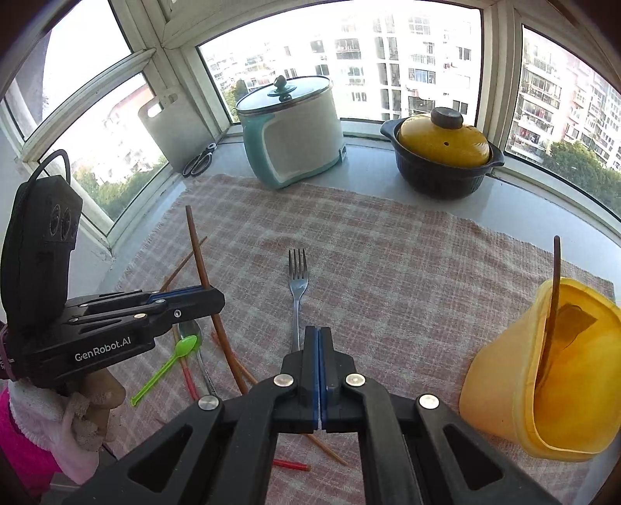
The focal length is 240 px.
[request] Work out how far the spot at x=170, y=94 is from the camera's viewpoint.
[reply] 41.2 centimetres.
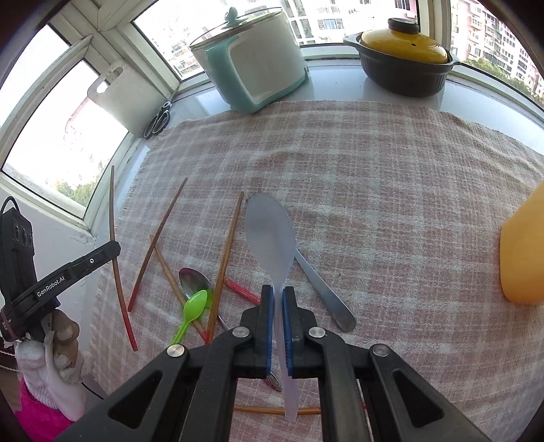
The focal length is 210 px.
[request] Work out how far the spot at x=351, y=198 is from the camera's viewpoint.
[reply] 20.0 centimetres.
